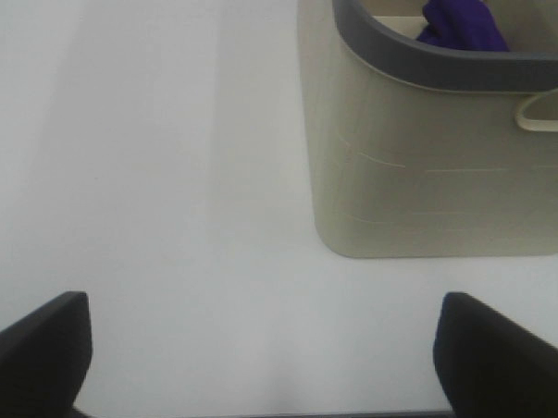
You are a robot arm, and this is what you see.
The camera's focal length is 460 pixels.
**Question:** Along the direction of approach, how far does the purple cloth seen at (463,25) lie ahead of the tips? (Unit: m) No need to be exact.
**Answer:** about 0.34 meters

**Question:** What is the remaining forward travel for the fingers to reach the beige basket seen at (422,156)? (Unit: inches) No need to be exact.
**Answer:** about 5 inches

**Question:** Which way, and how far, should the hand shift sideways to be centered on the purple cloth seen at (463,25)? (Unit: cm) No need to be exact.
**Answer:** right by 18 centimeters

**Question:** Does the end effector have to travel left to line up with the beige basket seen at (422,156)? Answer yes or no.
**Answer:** no

